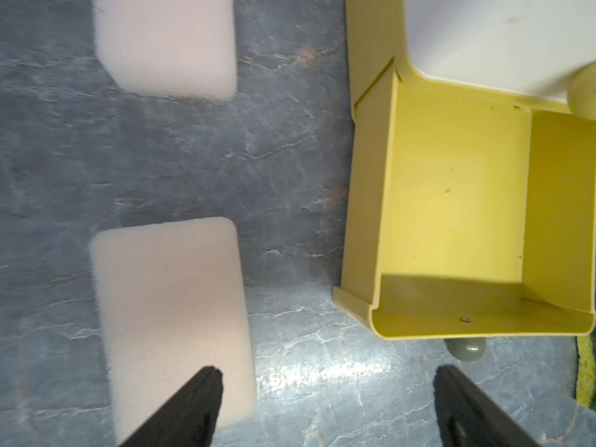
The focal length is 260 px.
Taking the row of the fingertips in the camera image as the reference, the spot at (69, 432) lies below it.
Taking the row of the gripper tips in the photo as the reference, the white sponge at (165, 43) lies above it.
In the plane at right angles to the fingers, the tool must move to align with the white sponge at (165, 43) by 101 mm left and 113 mm up.
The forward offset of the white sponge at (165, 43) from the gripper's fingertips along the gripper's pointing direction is 139 mm.
